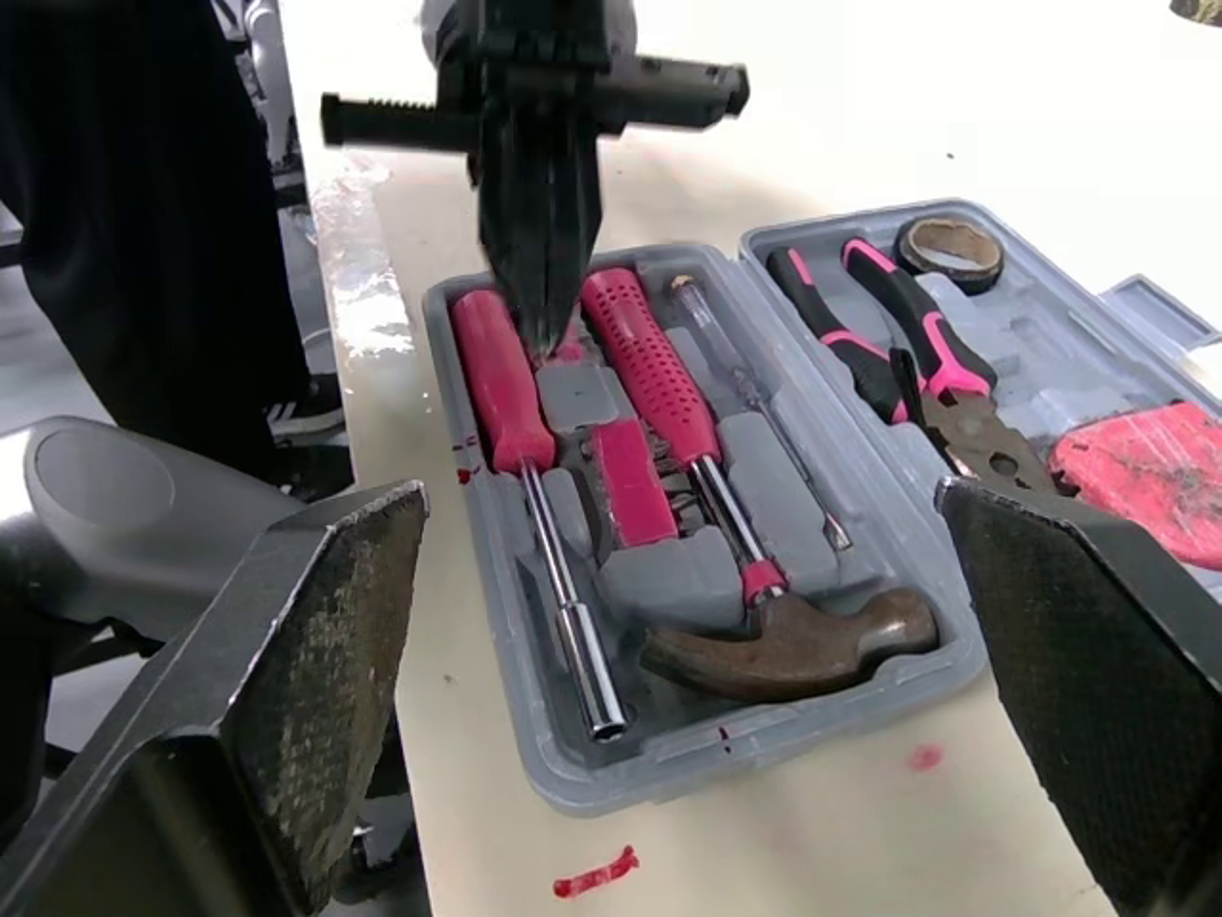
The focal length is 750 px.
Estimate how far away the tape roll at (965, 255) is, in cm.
30.1
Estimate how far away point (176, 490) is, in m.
0.343
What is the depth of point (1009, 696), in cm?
8.6
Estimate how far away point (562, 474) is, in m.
0.226
